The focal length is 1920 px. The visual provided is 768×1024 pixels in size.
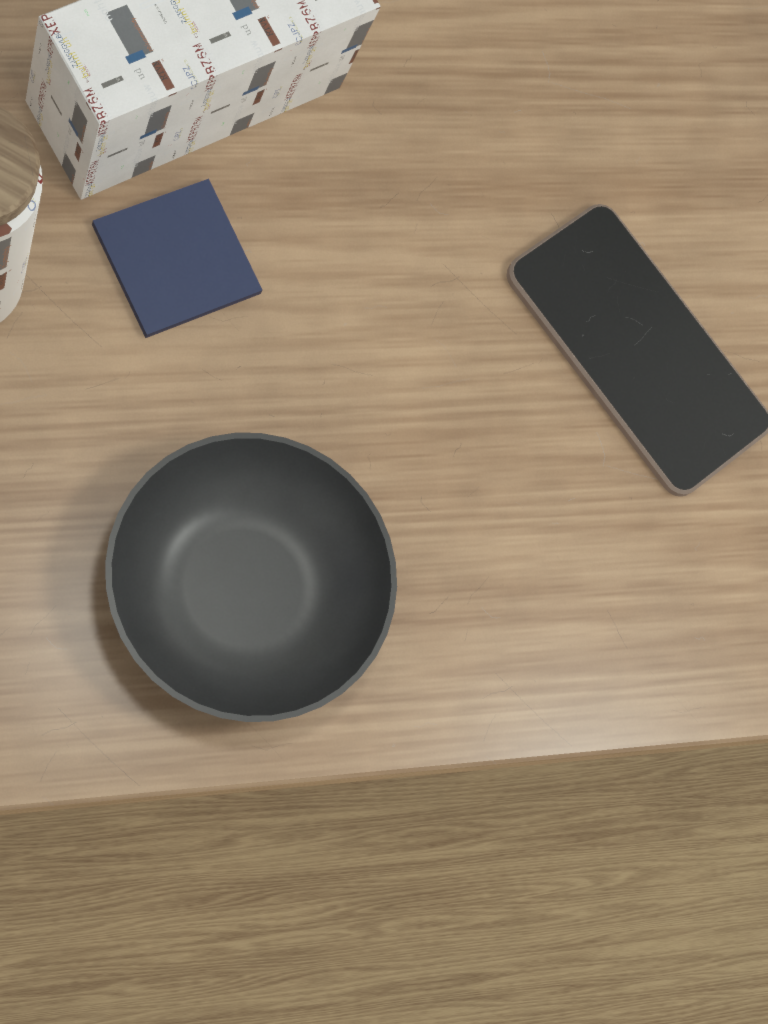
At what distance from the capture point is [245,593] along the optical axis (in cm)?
96.7

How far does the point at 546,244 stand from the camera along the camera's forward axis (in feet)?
3.448

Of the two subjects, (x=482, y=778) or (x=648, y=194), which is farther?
(x=482, y=778)

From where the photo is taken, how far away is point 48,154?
39.42 inches

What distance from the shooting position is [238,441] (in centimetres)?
95.5

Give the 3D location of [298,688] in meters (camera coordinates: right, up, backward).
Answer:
(-0.042, -0.087, -0.947)

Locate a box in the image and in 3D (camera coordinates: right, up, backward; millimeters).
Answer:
(179,75), at (-99, 211, -928)

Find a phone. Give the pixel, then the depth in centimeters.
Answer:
(639,349), 105.0 centimeters

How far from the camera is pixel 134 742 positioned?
0.939m

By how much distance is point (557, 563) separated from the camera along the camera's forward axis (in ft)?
3.335

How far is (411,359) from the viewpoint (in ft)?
3.360

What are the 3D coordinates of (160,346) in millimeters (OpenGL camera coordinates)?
(-115, 85, -991)

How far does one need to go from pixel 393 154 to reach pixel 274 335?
128 millimetres

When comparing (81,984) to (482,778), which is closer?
(81,984)

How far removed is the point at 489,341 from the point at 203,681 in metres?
0.247

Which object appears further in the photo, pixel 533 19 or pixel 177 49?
pixel 533 19

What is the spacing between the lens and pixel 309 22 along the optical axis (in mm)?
952

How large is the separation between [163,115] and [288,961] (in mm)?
849

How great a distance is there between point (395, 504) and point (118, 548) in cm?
15.4
